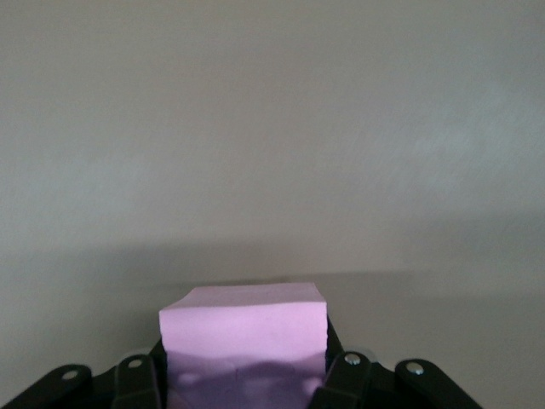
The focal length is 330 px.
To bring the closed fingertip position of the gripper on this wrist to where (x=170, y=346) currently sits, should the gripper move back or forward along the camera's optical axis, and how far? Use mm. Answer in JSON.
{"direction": "back", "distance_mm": 40}

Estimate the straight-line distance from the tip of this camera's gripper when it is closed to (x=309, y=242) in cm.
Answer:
8.8

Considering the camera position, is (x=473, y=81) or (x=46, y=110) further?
(x=46, y=110)

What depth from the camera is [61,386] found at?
0.323 feet

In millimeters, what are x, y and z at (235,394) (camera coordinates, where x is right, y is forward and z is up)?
(-14, 118, -68)

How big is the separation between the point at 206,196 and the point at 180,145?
4.4 cm

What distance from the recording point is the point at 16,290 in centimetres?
25.9

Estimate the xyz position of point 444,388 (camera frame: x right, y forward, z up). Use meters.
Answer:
(0.050, 0.095, -0.053)

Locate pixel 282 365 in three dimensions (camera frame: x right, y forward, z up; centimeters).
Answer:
(0.3, 11.8, -5.7)

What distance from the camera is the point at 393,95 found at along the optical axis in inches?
9.12

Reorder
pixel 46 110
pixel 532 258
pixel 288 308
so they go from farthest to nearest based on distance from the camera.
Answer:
pixel 46 110
pixel 532 258
pixel 288 308

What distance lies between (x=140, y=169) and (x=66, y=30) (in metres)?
0.126

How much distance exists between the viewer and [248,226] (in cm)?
24.1

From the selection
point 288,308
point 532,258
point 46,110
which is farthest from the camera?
point 46,110

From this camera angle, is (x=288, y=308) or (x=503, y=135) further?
(x=503, y=135)

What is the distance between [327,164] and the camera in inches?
9.29

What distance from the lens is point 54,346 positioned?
25.6 cm

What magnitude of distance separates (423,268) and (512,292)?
0.200 ft

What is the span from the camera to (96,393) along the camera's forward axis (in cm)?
10.3

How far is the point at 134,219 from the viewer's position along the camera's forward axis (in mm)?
250

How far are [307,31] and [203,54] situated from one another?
78mm

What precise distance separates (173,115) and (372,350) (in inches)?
8.85

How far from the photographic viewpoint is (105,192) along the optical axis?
0.252 metres

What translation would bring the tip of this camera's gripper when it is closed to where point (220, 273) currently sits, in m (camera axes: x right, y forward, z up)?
(-0.029, 0.079, 0.010)

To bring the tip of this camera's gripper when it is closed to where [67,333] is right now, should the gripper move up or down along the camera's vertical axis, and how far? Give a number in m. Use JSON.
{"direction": "down", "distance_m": 0.040}

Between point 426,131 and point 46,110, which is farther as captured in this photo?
point 46,110
